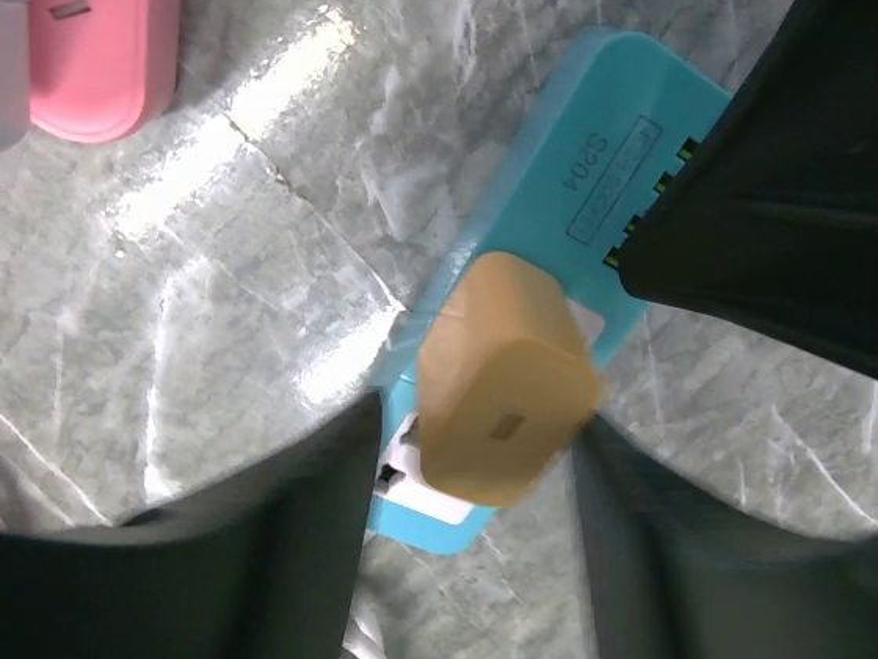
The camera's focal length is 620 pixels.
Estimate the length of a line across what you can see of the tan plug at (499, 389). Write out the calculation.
Real size ~ 5.4 cm
Endpoints: (439, 491), (560, 290)
Size in pixels = sqrt((560 - 439)**2 + (491 - 290)**2) = 235 px
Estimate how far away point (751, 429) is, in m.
0.225
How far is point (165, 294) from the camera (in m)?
0.184
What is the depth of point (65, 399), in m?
0.198
